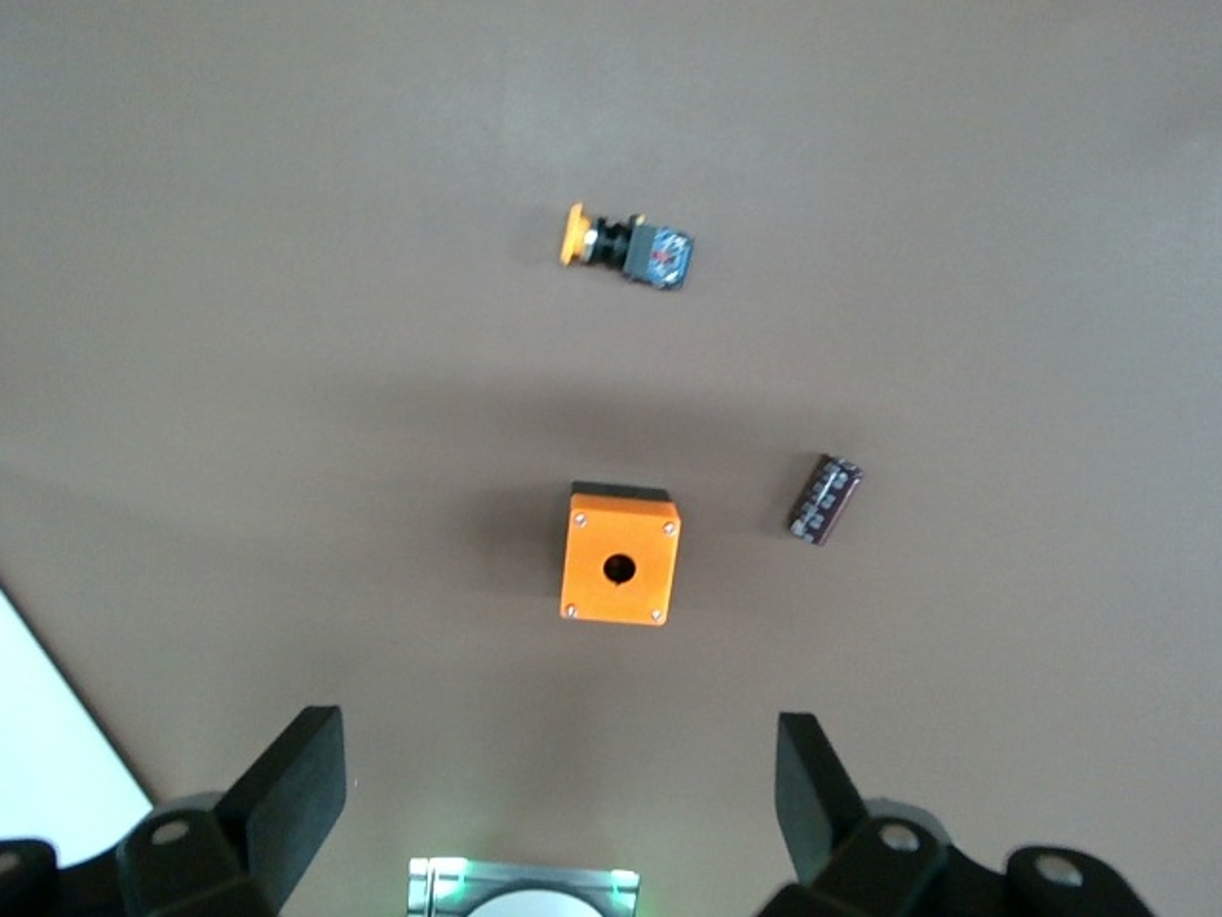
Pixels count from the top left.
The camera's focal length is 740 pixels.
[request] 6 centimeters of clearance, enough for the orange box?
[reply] no
